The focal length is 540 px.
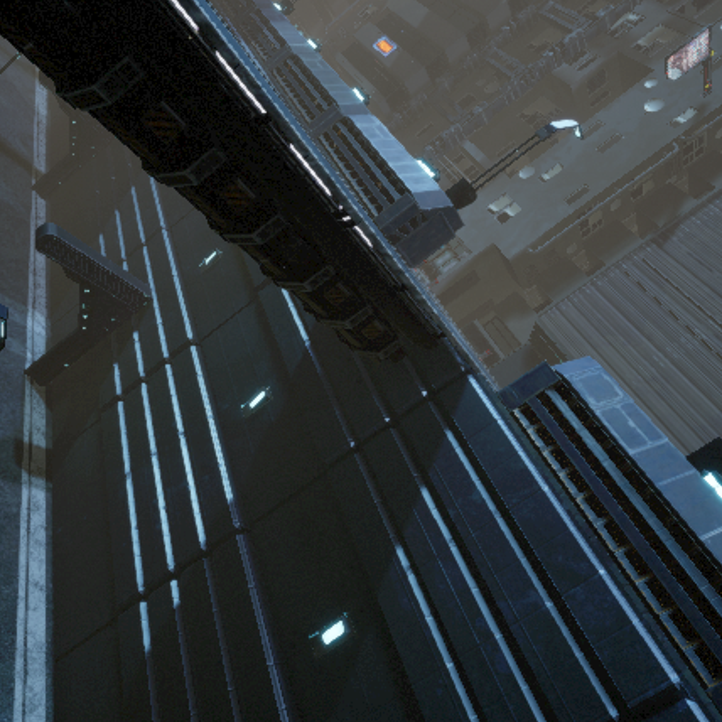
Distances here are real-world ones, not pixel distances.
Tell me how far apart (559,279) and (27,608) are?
24.4 metres

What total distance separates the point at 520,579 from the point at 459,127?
2696 cm

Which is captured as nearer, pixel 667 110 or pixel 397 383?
pixel 397 383

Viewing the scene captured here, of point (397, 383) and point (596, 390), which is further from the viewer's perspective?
point (397, 383)

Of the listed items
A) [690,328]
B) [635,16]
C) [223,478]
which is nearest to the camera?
[223,478]

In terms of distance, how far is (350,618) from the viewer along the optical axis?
9.98 meters

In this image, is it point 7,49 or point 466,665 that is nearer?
point 466,665

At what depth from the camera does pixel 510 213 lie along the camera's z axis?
92.0ft

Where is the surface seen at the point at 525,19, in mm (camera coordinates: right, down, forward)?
(9815, -20333, 31241)

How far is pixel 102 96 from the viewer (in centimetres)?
599

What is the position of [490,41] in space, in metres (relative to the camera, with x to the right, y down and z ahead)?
(7.73, -19.09, 31.44)

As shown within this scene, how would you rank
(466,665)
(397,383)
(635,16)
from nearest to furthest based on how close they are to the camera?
(466,665) < (397,383) < (635,16)

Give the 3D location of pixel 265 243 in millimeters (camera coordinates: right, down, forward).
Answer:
(-1490, -1859, 8529)

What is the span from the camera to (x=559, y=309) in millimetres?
22583

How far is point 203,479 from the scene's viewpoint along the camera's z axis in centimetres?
1302

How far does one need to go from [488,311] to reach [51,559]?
976 inches

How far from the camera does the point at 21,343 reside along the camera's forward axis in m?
18.8

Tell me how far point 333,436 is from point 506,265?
20096 mm

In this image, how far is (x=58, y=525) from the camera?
15.3 m

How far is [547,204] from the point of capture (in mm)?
27037

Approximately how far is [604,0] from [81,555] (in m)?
38.5

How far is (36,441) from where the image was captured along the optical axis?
661 inches

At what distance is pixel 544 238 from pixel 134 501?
21917 millimetres
